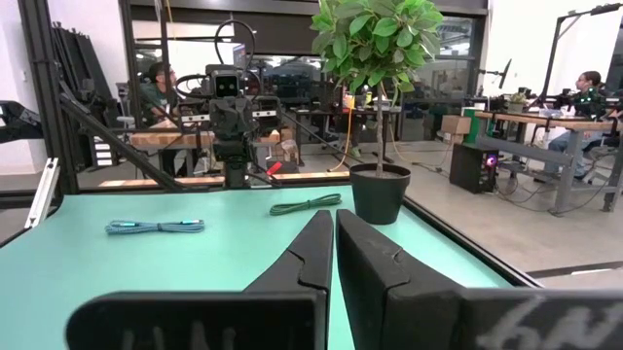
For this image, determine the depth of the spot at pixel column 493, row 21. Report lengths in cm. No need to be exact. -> 488 centimetres
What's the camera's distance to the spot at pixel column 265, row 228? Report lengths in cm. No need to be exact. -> 56 centimetres
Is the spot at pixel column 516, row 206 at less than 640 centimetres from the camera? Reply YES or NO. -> YES
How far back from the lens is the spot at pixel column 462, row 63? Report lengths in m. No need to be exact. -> 5.09 metres
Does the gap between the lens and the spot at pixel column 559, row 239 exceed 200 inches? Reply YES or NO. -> NO
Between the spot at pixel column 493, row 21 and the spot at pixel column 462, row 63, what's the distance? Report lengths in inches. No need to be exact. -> 29 inches
